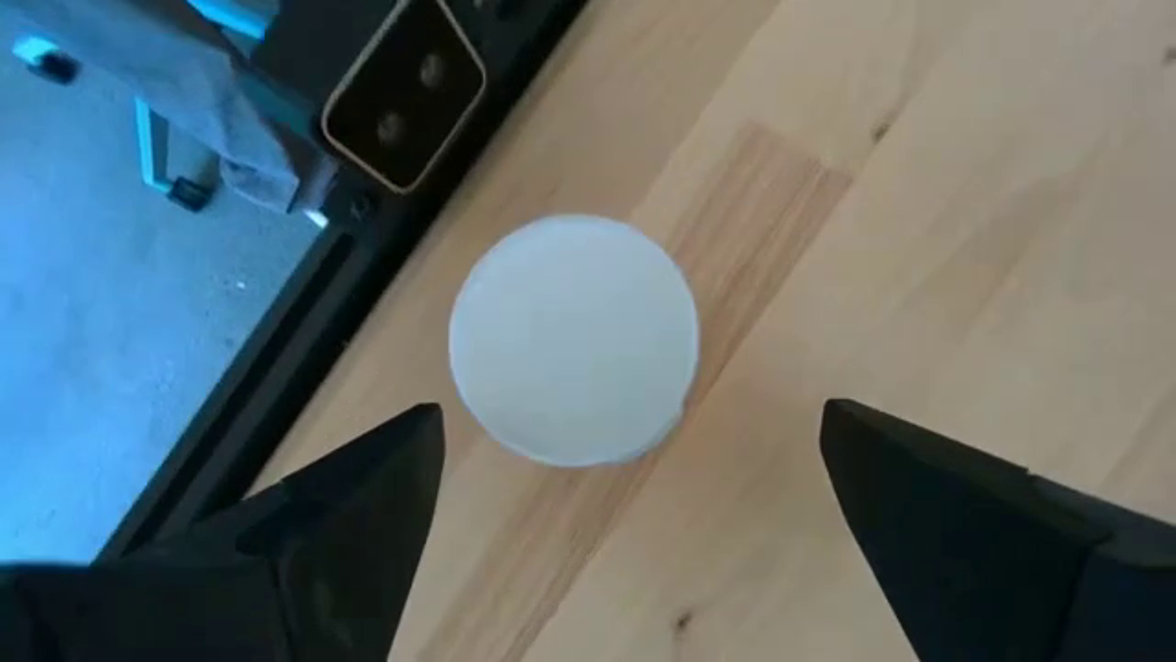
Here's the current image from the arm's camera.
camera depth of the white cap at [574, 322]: 4.1 inches
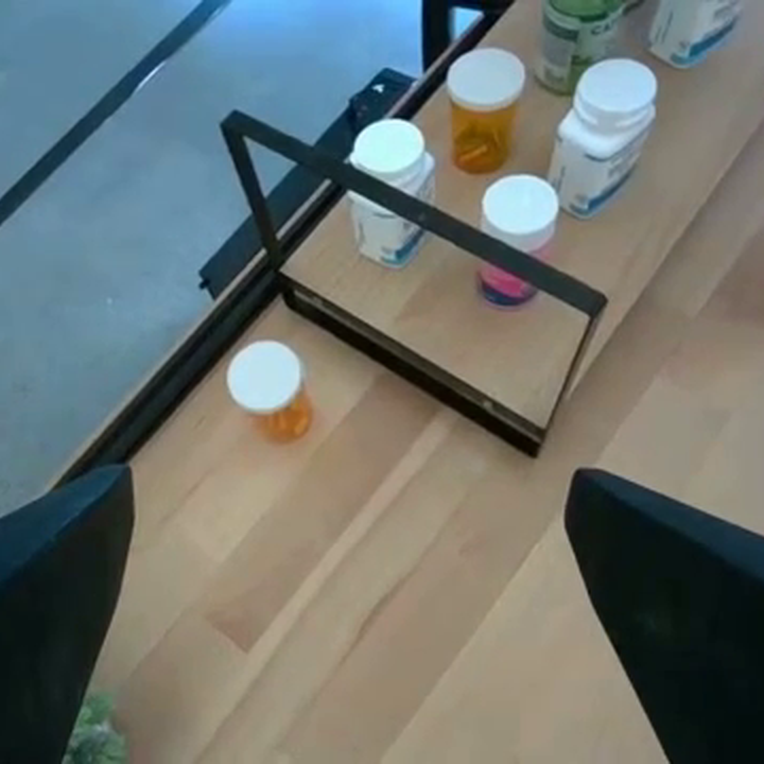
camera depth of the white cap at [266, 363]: 16.1 inches
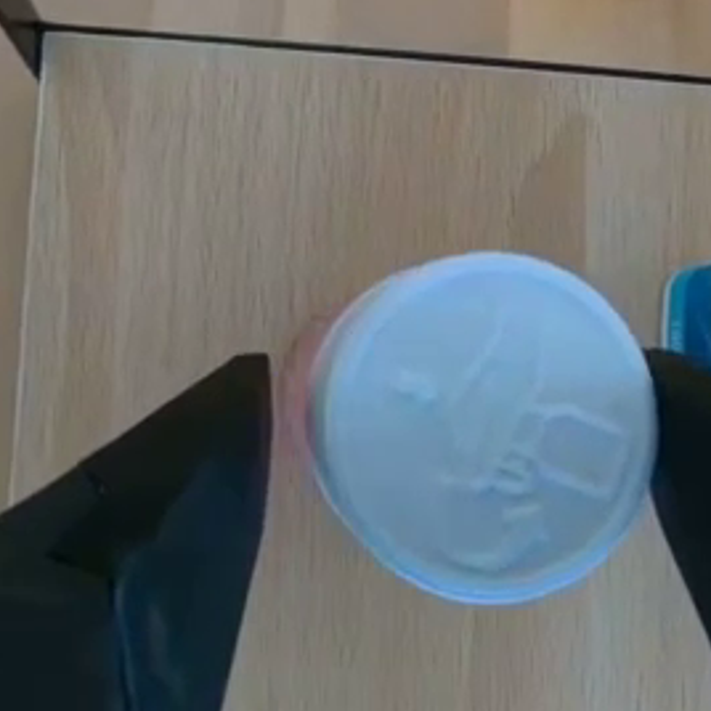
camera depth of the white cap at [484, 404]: 3.6 inches
